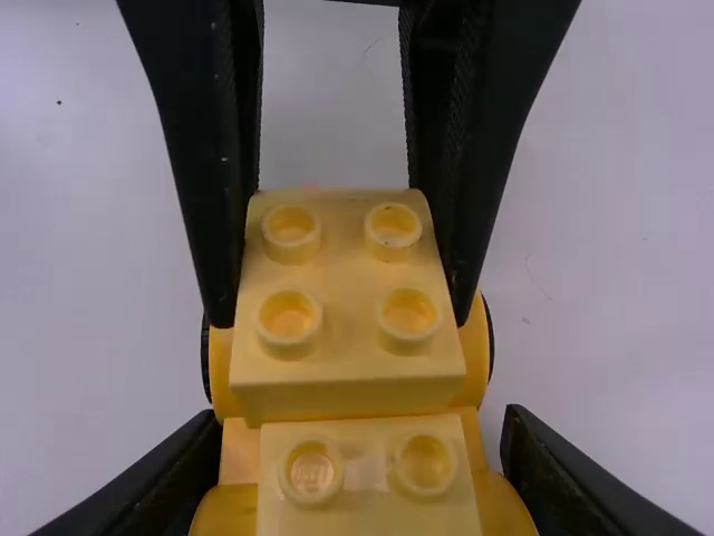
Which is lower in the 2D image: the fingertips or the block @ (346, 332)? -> The fingertips.
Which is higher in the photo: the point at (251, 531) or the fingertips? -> The fingertips.
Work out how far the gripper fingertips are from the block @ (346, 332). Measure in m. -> Roughly 0.038 m.
